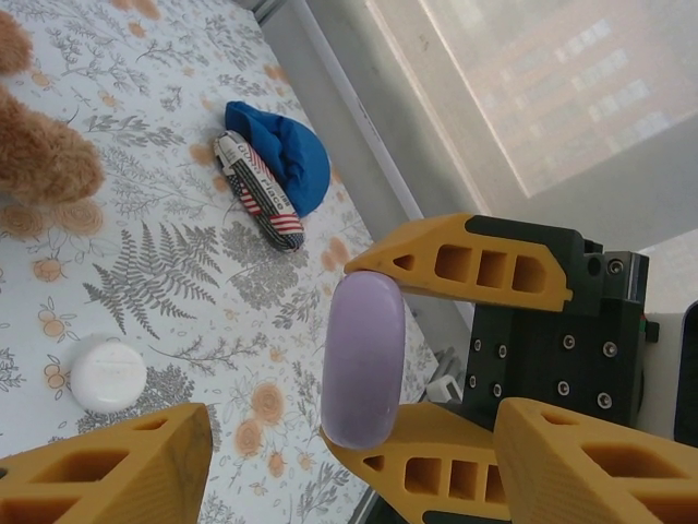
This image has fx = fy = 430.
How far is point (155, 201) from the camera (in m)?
0.411
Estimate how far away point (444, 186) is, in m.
0.794
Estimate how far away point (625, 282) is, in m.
0.140
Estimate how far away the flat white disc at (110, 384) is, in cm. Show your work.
Real span ≈ 4.6 cm
Endpoints: (93, 349), (123, 408)
Span in pixels = sqrt((123 - 93)^2 + (408 - 349)^2) = 66 px
Depth = focal length * real span / span in pixels = 430 * 4.6 / 66 = 30.0 cm
